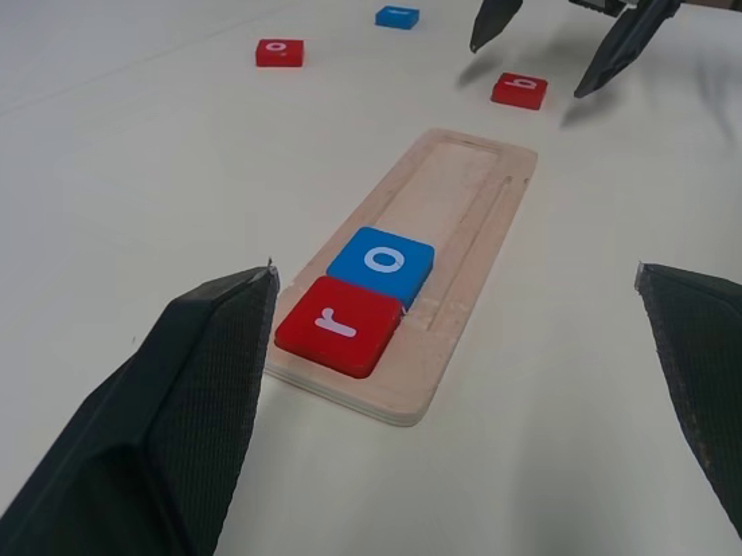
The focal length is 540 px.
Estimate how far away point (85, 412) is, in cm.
6.1
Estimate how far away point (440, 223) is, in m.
0.223
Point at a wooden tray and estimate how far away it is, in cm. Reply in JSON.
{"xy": [450, 196], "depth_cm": 24.1}
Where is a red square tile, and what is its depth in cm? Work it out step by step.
Pixel: (340, 327)
Edges: (294, 306), (388, 343)
Size in the image = sqrt((388 - 294)^2 + (343 - 306)^2) = 101 px
Physical size: about 3.3 cm
Distance = focal length * physical size / size in the image = 540 * 3.3 / 101 = 17.6 cm
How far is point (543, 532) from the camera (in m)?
0.129
